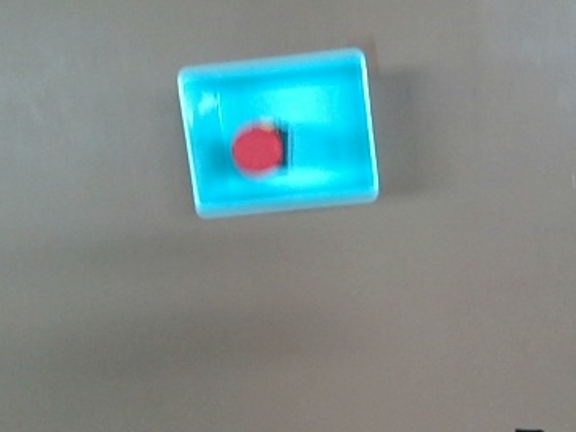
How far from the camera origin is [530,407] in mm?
544

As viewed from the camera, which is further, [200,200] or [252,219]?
[252,219]

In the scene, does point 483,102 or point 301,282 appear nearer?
point 483,102

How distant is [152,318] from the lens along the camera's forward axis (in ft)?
1.949

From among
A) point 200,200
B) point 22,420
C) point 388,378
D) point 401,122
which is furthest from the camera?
point 22,420

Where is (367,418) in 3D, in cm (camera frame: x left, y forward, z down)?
(-7.6, 57.3, 19.1)

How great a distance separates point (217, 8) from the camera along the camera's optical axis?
54.3 centimetres

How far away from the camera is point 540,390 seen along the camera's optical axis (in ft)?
1.774

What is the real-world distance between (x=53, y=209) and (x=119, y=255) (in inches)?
2.88

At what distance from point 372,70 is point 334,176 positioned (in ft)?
0.322

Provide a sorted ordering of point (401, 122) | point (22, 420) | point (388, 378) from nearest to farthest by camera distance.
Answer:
point (401, 122), point (388, 378), point (22, 420)

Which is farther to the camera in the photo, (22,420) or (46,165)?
(22,420)

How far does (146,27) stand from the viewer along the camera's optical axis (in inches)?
21.89

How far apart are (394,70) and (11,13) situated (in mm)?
340

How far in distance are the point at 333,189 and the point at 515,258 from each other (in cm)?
17.6

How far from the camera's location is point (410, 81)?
0.523 meters

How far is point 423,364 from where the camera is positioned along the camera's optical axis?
0.556m

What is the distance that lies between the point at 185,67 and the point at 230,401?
1.018 feet

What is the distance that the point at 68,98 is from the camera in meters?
0.577

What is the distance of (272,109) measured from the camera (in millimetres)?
547

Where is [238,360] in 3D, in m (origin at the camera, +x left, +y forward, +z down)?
(0.045, 0.586, 0.135)

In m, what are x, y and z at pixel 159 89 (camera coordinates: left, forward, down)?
(0.112, 0.562, -0.112)

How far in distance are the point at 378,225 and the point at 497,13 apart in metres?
0.210
